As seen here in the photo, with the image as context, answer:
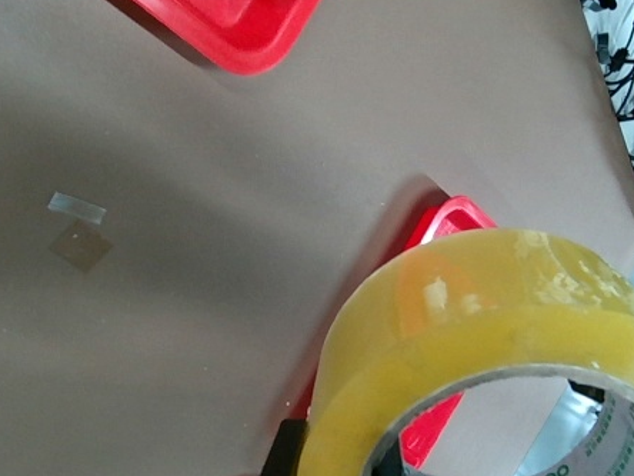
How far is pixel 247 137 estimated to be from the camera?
39.9cm

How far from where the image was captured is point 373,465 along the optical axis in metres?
0.128

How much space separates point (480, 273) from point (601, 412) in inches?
3.55

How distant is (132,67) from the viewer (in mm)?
332

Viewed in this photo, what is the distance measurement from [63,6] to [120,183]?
0.338 ft

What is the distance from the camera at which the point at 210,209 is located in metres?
0.404

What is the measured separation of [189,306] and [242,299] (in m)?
0.047

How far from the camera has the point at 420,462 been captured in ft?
2.401

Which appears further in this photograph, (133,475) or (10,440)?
(133,475)

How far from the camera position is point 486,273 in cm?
12.3

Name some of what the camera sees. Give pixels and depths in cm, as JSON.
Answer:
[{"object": "tape", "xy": [484, 338], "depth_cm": 11.2}]

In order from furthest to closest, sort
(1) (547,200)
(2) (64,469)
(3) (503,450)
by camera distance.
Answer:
1. (3) (503,450)
2. (1) (547,200)
3. (2) (64,469)

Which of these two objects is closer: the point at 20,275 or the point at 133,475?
the point at 20,275

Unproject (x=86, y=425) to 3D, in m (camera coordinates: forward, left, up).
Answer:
(0.410, 0.163, -0.133)

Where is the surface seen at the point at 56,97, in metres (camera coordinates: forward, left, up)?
(0.313, 0.140, 0.076)

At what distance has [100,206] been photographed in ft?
1.158

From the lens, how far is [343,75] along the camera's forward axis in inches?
16.95

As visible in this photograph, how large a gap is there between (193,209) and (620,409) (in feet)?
0.991
